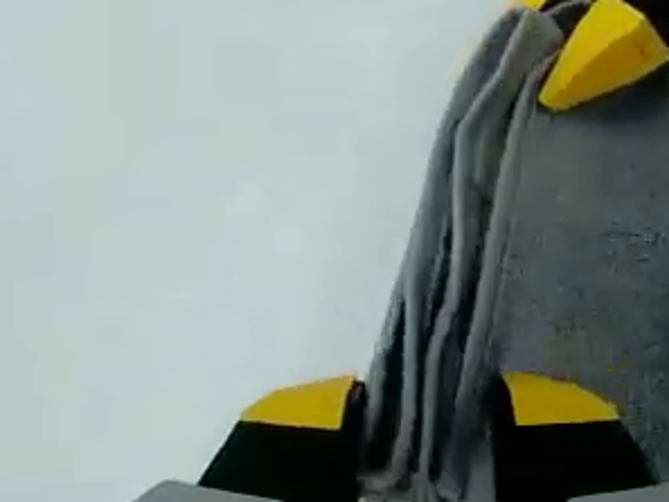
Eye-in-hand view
Input: Given pixel [354, 111] and pixel [70, 100], return the one farther from the camera.
Output: pixel [70, 100]
Input: I want to know how far pixel [210, 361] is from the camera. Use cm. Just the number.
Output: 17.0
Input: Guess how far pixel [498, 142] is from the lens. Use cm. Just the number.
Output: 14.0
